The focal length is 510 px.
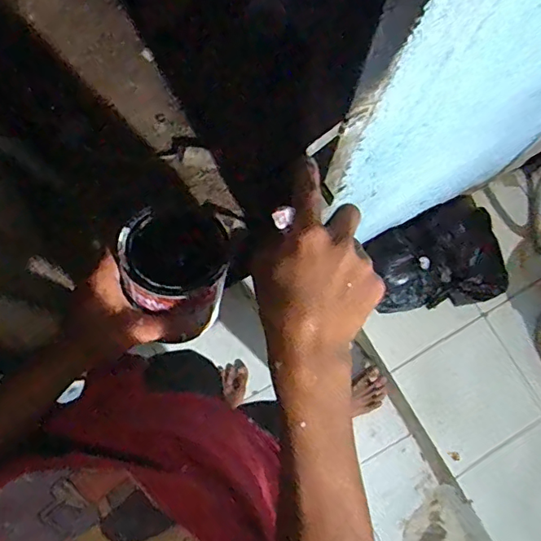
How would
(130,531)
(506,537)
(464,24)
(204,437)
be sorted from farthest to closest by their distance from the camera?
(506,537) > (204,437) > (464,24) > (130,531)

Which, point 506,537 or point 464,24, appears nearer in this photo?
point 464,24

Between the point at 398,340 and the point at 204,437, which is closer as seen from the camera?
the point at 204,437

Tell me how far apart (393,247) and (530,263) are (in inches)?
16.09

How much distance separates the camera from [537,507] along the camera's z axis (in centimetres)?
129.9

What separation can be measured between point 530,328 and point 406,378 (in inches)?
13.55

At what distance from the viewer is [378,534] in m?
1.326

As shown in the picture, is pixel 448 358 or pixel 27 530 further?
pixel 448 358

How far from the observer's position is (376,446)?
4.536 feet

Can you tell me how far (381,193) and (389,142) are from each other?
0.214 meters

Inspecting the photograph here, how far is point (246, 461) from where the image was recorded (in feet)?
1.656

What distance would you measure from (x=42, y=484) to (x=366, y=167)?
481 millimetres

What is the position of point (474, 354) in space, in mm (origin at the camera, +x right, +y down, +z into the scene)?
(545, 225, 1373)

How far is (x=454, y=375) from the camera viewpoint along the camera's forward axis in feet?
4.569

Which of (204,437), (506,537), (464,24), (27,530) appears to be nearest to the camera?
(27,530)

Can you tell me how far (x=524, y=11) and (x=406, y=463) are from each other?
1.222 meters

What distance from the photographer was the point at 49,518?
32.8cm

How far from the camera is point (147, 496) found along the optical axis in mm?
393

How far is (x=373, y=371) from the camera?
4.406 ft

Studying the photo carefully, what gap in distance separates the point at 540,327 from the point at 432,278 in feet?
1.080

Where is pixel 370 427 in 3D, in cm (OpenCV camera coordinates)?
(26.6, 41.8, 137.1)

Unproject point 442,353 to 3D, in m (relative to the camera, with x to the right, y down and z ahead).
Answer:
(0.465, 0.224, 1.396)

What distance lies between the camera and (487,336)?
53.61 inches
